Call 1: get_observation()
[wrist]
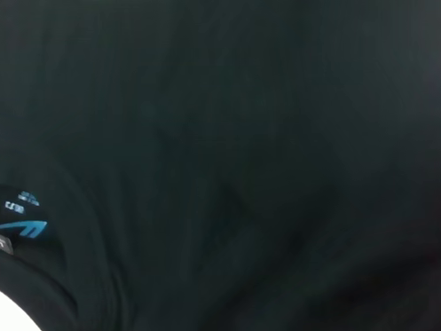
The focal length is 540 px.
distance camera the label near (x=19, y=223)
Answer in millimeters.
I'd say 326 mm.

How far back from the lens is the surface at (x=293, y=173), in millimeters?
About 226 mm.

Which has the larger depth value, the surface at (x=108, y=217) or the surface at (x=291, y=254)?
Probably the surface at (x=108, y=217).

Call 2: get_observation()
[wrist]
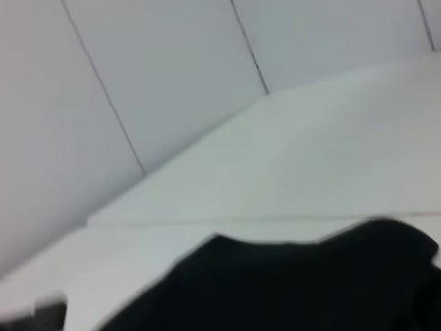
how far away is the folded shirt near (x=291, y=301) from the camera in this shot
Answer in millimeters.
About 433 mm from the camera.

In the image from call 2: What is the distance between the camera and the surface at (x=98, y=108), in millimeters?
The surface at (x=98, y=108) sits about 1005 mm away.

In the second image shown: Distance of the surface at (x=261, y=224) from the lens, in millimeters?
Around 602 mm.

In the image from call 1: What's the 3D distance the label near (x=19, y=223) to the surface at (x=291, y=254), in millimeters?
Close to 182 mm.

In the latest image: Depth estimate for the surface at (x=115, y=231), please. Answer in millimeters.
813 mm or so.

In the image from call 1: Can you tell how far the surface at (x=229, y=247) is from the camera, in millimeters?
Estimated at 243 mm.

